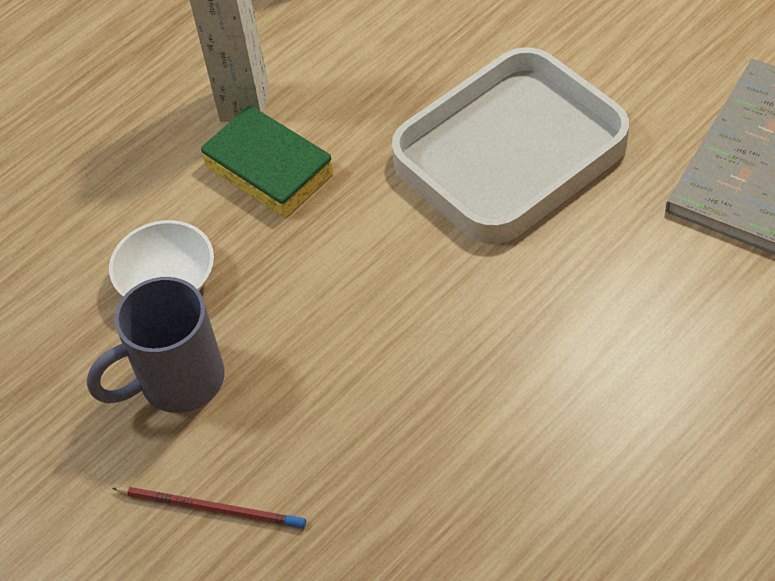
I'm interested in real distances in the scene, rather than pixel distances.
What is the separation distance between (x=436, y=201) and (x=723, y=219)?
9.17 inches

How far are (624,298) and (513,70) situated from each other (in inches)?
10.15

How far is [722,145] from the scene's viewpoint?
1.17 metres

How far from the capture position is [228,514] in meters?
1.01

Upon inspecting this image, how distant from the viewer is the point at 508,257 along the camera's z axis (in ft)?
3.72

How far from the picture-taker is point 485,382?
3.498 ft

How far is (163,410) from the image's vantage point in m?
1.07

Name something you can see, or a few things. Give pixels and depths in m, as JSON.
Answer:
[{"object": "pencil", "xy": [214, 507], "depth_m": 1.014}, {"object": "mug", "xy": [165, 369], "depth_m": 1.018}]

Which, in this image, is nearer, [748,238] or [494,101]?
[748,238]

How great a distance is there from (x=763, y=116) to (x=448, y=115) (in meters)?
0.27

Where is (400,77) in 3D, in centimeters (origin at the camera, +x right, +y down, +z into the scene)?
(1.1, -19.2, 125.6)

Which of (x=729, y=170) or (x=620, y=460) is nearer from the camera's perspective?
(x=620, y=460)

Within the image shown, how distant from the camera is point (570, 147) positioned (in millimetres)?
1191

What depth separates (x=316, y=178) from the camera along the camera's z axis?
117.6cm

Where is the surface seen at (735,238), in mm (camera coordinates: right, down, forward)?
(281, -42, 1126)

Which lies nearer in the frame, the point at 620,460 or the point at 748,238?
the point at 620,460

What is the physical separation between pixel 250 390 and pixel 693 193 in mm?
392

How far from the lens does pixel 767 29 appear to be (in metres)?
1.26
